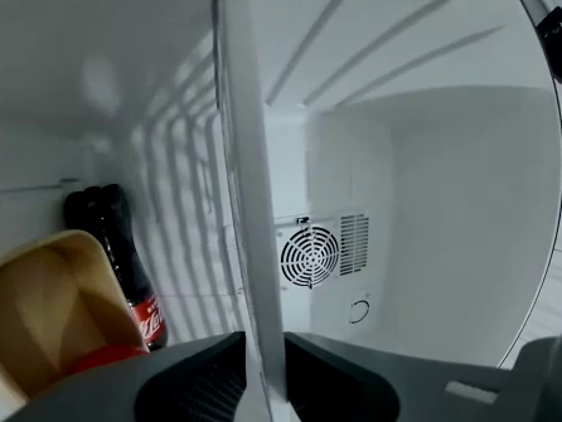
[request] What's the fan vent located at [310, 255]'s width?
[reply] Around 0.080m
